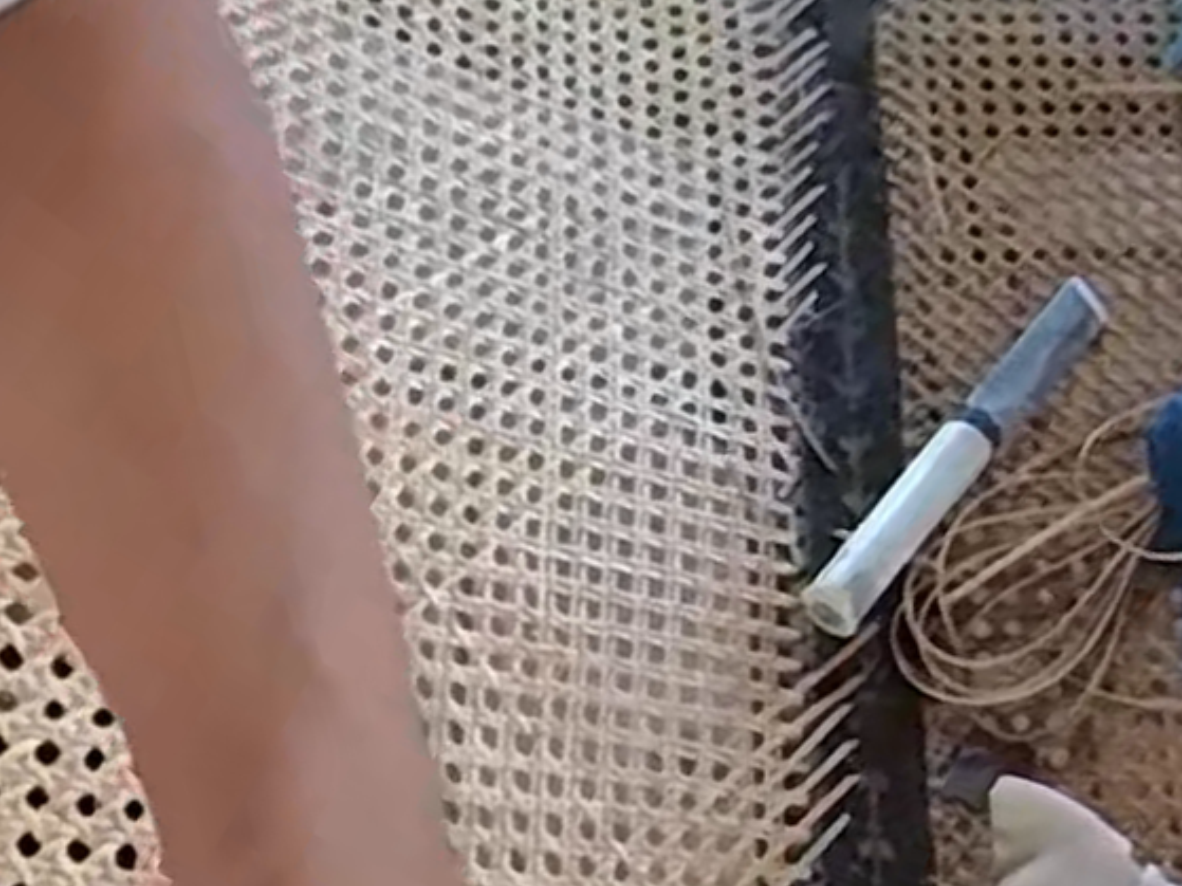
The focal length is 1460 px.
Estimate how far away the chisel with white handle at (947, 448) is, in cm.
55.5
